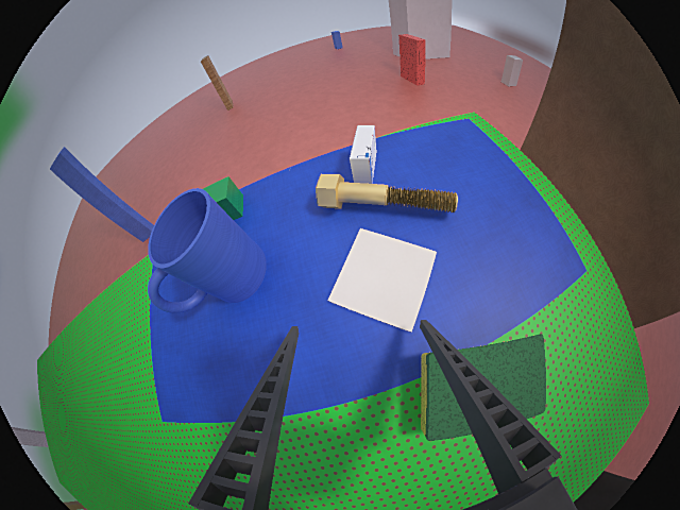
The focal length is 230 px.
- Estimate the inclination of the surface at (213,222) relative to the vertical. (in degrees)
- 1°
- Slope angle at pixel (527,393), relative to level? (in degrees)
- 0°
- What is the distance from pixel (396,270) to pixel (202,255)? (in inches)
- 5.9 inches
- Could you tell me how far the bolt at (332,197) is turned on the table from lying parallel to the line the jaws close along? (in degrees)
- 14°
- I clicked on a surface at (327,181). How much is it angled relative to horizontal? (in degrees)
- 0°
